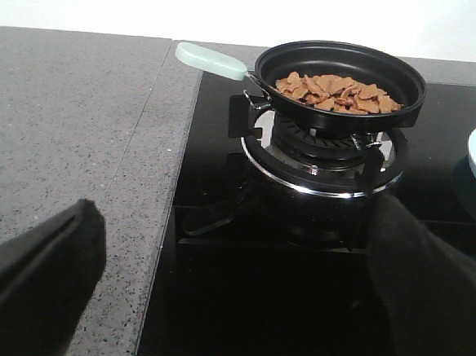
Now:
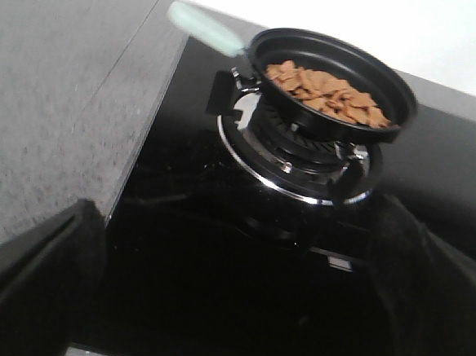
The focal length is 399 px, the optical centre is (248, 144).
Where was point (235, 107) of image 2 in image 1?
[255, 126]
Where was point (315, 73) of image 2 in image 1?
[321, 78]
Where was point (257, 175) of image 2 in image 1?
[287, 183]
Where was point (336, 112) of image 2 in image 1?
[347, 108]
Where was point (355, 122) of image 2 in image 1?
[367, 113]
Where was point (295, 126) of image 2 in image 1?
[313, 131]
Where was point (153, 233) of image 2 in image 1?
[201, 253]
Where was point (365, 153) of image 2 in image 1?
[389, 142]
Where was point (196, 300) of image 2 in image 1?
[251, 305]
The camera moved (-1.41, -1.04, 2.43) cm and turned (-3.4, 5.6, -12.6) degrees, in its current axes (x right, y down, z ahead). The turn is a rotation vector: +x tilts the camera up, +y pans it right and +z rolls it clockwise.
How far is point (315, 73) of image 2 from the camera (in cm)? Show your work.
Same point in image 1: (321, 78)
Lens distortion: small
With the camera's turn undone = (321, 78) rotated by (3.4, -5.6, 12.6) degrees = (297, 68)
Shift in x = 297 - 315 = -18 px
Pixels from centre = 297 - 248 = 49 px
Depth = (focal length · move right - pixels from centre · move ahead) / shift = (399 · (-1.41) - 49 · 2.43) / (-18) = (-562.59 - 119.07) / (-18) = -681.66 / (-18) = 37.9 cm
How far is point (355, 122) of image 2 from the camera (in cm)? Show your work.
Same point in image 1: (367, 113)
Lens distortion: small
With the camera's turn undone = (367, 113) rotated by (3.4, -5.6, 12.6) degrees = (333, 112)
Shift in x = 333 - 355 = -22 px
Pixels from centre = 333 - 248 = 85 px
Depth = (focal length · move right - pixels from centre · move ahead) / shift = (399 · (-1.41) - 85 · 2.43) / (-22) = (-562.59 - 206.55) / (-22) = -769.14 / (-22) = 35.0 cm
